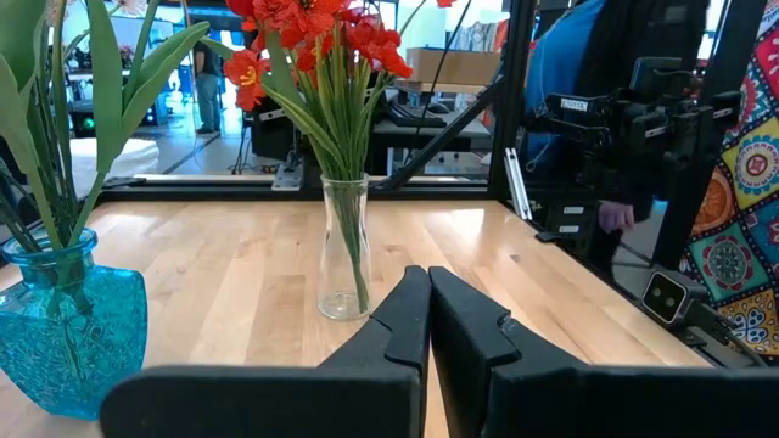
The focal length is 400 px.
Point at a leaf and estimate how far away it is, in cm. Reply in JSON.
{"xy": [150, 86], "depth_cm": 24.9}
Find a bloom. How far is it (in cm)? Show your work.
Pixel: (245, 67)
Edge pixels: (240, 106), (249, 51)
Size in pixels = sqrt((249 - 240)^2 + (106 - 51)^2) = 56 px
Actual size: about 3.4 cm
Distance = focal length * actual size / size in pixels = 400 * 3.4 / 56 = 24.3 cm
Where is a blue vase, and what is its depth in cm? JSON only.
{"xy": [74, 314], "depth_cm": 24.8}
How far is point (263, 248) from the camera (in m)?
0.535
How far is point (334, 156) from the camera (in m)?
0.342
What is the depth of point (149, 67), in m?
0.249
